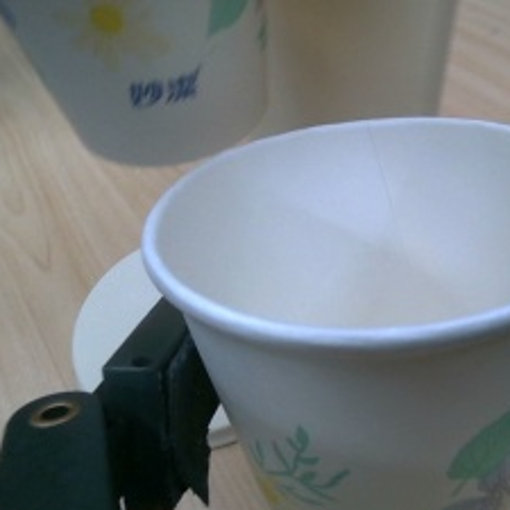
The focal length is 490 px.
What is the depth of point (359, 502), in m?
0.066
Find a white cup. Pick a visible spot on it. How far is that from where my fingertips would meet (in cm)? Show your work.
Where the fingertips would meet: at (369, 300), depth ≈ 11.2 cm
White cup: at (148, 64), depth ≈ 9.9 cm
Forward = object depth − fingertip depth = 9.9 − 11.2 = -1.3 cm
Right of the fingertips ≈ -4.5 cm
Down from the fingertips ≈ -4.8 cm
Total distance = √(forward² + right² + down²) = √((-1.3)² + (-4.5)² + (-4.8)²) = 6.7 cm
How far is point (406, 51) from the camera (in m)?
0.117
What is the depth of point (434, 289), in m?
0.097
